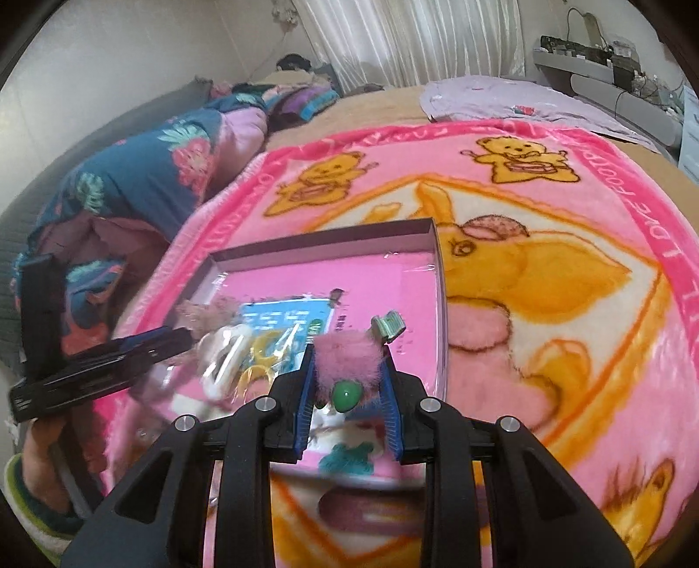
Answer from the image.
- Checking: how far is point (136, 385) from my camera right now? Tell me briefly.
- Close to 8.5in.
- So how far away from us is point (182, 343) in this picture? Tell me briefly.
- Roughly 6.7in from the viewpoint.
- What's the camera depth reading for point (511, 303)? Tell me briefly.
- The depth is 7.8in.
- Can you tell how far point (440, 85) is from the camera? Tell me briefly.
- It's 38.7in away.
